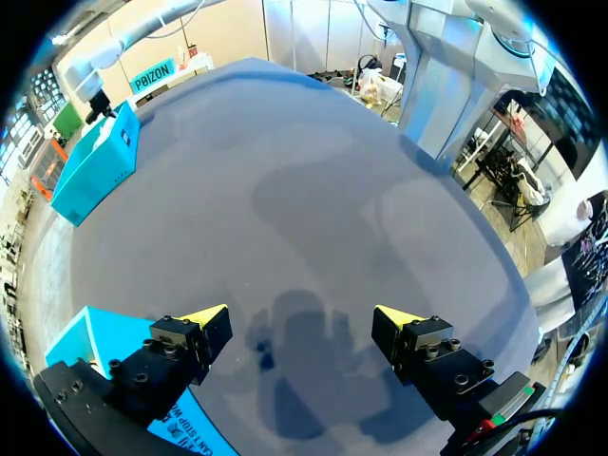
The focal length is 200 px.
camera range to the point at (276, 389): 20 cm
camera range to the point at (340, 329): 24 cm
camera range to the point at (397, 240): 29 cm
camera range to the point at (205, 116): 47 cm
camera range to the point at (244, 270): 28 cm
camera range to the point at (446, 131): 54 cm
